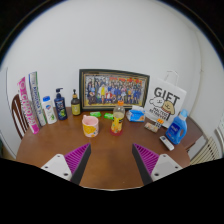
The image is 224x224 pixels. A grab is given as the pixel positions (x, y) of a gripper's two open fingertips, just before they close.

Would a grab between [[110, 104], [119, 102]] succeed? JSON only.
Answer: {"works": false, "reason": "misses"}

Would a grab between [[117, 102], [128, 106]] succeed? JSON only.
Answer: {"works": false, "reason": "misses"}

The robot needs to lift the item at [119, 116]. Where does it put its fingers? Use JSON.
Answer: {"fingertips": [[113, 106], [125, 107]]}

